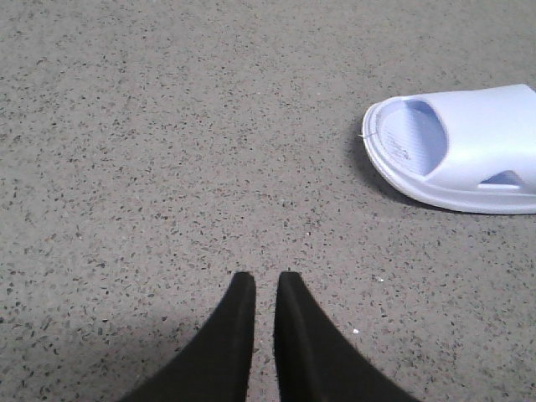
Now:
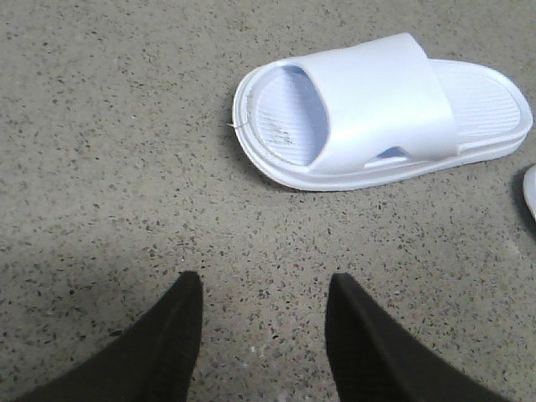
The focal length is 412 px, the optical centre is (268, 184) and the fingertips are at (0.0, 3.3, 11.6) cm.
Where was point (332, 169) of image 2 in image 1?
[447, 183]
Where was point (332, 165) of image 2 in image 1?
[448, 178]
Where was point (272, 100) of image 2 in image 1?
[395, 124]
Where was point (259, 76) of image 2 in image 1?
[386, 103]
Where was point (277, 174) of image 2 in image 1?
[397, 178]
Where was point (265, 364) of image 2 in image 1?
[374, 336]
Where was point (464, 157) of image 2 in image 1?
out of view
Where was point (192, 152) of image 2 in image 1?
[322, 158]
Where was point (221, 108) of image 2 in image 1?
[348, 129]
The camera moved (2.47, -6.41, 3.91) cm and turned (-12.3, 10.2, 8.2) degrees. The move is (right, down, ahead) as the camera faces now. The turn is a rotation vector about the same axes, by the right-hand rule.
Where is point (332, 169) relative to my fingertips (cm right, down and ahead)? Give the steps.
Same point in image 1: (447, 183)
Lens distortion: small
Corrected for the turn = (447, 183) rotated by (12.3, -10.2, -8.2) degrees = (361, 76)
Disparity in y = 76 - 169 = -93 px
Pixels from centre = 76 - 184 = -108 px
Depth = (focal length * move down - pixels from centre * move ahead) / disparity = (412 * (-6.41) - (-108) * 3.91) / (-93) = (-2640.92 - (-422.28)) / (-93) = -2218.64 / (-93) = 23.9 cm
Right of the camera = (x - centre x) * depth / focal length = (332 - 268) * 23.9 / 412 = 3.7 cm
Down from the camera = (y - centre y) * depth / focal length = (169 - 184) * 23.9 / 412 = -0.9 cm
From the fingertips = (right, down, depth) - fingertips = (3.7, -0.9, 23.9) - (0.0, 3.3, 11.6) = (3.7, -4.2, 12.3) cm
Between the fingers? no
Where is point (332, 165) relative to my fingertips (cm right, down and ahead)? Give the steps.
Same point in image 1: (448, 178)
Lens distortion: small
Corrected for the turn = (448, 178) rotated by (12.3, -10.2, -8.2) degrees = (362, 71)
Disparity in y = 71 - 165 = -94 px
Pixels from centre = 71 - 184 = -113 px
Depth = (focal length * move down - pixels from centre * move ahead) / disparity = (412 * (-6.41) - (-113) * 3.91) / (-94) = (-2640.92 - (-441.83)) / (-94) = -2199.09 / (-94) = 23.4 cm
Right of the camera = (x - centre x) * depth / focal length = (332 - 268) * 23.4 / 412 = 3.6 cm
Down from the camera = (y - centre y) * depth / focal length = (165 - 184) * 23.4 / 412 = -1.1 cm
From the fingertips = (right, down, depth) - fingertips = (3.6, -1.1, 23.4) - (0.0, 3.3, 11.6) = (3.6, -4.4, 11.8) cm
Between the fingers? no
